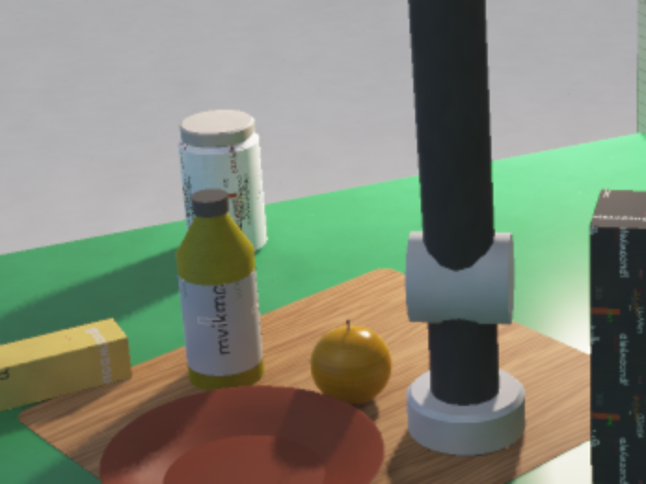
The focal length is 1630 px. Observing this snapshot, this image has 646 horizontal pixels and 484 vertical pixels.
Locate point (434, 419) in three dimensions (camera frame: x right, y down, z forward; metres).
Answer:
(0.082, 0.131, 1.220)

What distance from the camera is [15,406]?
4.389 feet

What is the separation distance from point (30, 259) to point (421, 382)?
521 mm

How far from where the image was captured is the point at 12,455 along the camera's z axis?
127.1 centimetres

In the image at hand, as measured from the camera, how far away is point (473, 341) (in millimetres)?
1207

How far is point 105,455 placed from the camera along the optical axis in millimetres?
1215

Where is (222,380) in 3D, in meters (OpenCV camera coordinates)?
(-0.082, 0.113, 1.339)

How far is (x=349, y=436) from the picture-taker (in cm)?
123.6

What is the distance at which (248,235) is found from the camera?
1.582 metres

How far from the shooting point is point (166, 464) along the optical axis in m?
1.233

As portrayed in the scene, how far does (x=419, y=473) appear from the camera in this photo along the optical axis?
1.210 m
